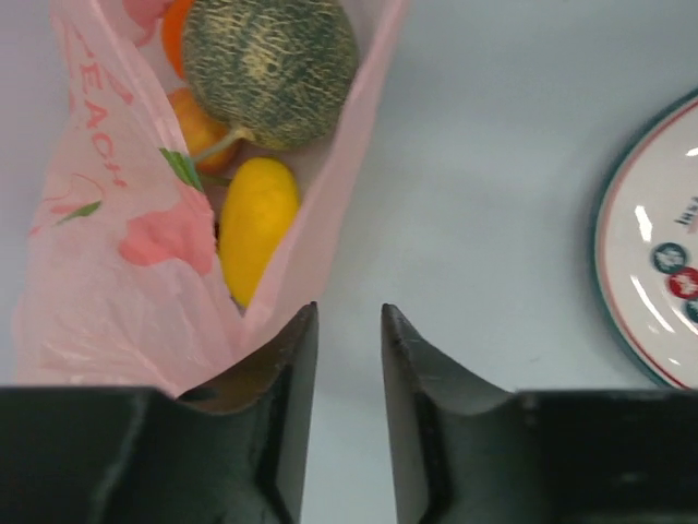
<question>In the camera view, is neither 'the gripper is right of the yellow oval fruit seen at (x=263, y=201)' nor 'the yellow oval fruit seen at (x=263, y=201) is left of the gripper' false?</question>
<answer>yes</answer>
<question>With y measured upward from the image's bottom edge, is the y of the yellow oval fruit seen at (x=263, y=201) greater than the y of the grey-green netted melon seen at (x=269, y=64)?</question>
<answer>no</answer>
<question>If the yellow oval fruit seen at (x=263, y=201) were moved to the opposite side of the gripper, would it then be to the right of the gripper from the camera's view?</question>
<answer>yes</answer>
<question>If y grows downward from the top of the photo, does the yellow oval fruit seen at (x=263, y=201) have a smaller y than the grey-green netted melon seen at (x=269, y=64)?</question>
<answer>no</answer>
